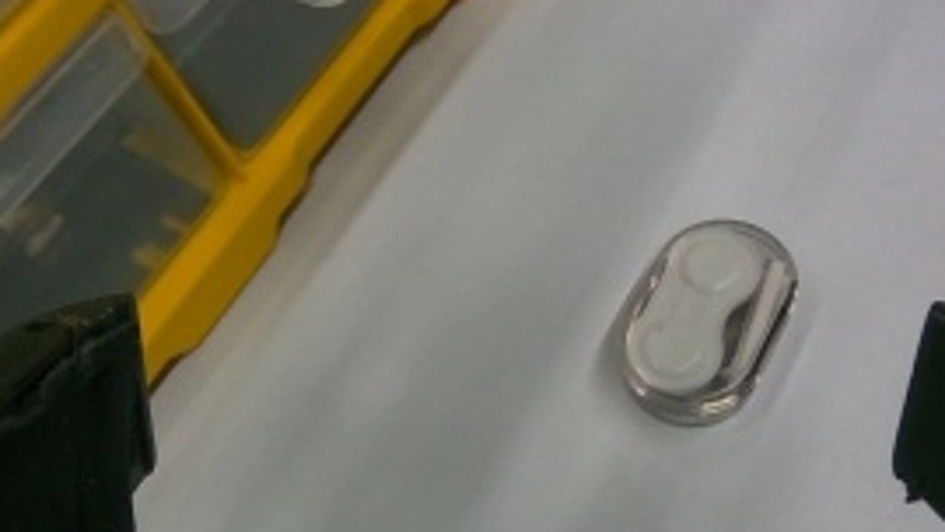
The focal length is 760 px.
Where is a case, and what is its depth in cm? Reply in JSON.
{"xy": [712, 316], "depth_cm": 22.2}
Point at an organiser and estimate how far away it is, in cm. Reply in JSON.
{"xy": [236, 208], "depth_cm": 27.0}
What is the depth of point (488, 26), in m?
0.323
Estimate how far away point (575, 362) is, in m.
0.243
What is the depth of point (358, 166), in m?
0.300
